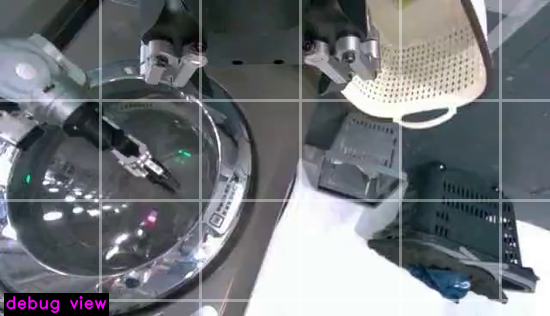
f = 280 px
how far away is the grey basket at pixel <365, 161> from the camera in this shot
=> The grey basket at pixel <365, 161> has a depth from the camera of 91cm.
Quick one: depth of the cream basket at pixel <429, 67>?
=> The distance from the camera to the cream basket at pixel <429, 67> is 65cm.
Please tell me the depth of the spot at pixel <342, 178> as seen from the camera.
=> The camera is separated from the spot at pixel <342, 178> by 128cm.
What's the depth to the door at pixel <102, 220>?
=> From the viewpoint of this photo, the door at pixel <102, 220> is 58cm away.
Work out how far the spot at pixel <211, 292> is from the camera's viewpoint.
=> The camera sees the spot at pixel <211, 292> at a depth of 52cm.
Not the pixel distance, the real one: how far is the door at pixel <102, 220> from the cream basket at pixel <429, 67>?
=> A straight line from the door at pixel <102, 220> to the cream basket at pixel <429, 67> would be 79cm long.
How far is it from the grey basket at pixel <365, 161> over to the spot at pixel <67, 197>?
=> A straight line from the grey basket at pixel <365, 161> to the spot at pixel <67, 197> would be 79cm long.
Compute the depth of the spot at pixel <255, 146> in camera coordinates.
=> The spot at pixel <255, 146> sits 63cm from the camera.
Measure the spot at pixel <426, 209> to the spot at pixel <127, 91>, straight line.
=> In the real scene, the spot at pixel <426, 209> and the spot at pixel <127, 91> are separated by 101cm, point to point.
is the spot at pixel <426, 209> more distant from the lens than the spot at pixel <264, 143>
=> yes
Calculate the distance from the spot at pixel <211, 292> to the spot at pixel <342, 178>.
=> The distance separating the spot at pixel <211, 292> and the spot at pixel <342, 178> is roughly 88cm.
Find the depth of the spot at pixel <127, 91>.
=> The distance from the camera to the spot at pixel <127, 91> is 67cm.
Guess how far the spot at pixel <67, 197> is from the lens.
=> The depth of the spot at pixel <67, 197> is 59cm.
